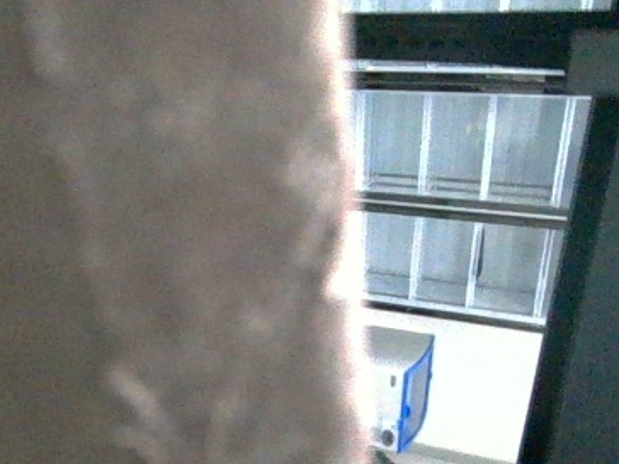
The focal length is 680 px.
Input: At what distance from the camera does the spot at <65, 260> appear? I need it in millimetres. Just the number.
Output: 58
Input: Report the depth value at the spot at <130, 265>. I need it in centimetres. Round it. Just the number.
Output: 6
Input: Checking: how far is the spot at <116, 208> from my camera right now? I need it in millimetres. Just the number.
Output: 59
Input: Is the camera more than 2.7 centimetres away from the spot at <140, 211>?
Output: Yep.
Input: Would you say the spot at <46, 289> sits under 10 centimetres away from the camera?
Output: Yep.
